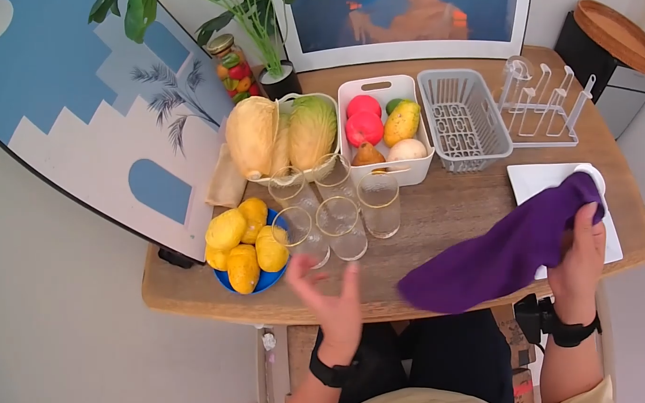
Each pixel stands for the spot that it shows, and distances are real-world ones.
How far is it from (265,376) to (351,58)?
1.346 m

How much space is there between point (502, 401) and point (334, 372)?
1.182 ft

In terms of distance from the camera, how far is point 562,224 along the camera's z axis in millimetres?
186

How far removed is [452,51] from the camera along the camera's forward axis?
2.313 feet

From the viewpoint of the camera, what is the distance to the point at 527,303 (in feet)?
0.810

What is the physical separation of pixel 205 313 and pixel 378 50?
2.631ft

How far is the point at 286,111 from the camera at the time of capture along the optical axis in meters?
0.631

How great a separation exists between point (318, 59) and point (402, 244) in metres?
0.573

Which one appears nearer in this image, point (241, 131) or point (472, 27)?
point (241, 131)

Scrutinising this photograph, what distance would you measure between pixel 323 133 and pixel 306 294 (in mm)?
330

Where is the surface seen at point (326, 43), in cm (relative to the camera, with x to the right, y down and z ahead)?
(-0.3, -44.7, 73.7)

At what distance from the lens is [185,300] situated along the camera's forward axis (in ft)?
1.890

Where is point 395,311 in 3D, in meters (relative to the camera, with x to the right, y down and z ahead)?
(0.120, 0.191, 0.463)

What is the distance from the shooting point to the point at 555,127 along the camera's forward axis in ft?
1.740

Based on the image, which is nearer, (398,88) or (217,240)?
(217,240)

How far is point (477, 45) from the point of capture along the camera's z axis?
0.671 metres

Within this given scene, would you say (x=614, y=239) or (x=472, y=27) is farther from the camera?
(x=472, y=27)

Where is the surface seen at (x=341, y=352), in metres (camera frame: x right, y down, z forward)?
(0.017, 0.195, 0.338)

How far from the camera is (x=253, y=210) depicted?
0.554 metres

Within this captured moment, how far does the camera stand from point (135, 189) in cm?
47.3

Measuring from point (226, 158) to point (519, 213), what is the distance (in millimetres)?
638
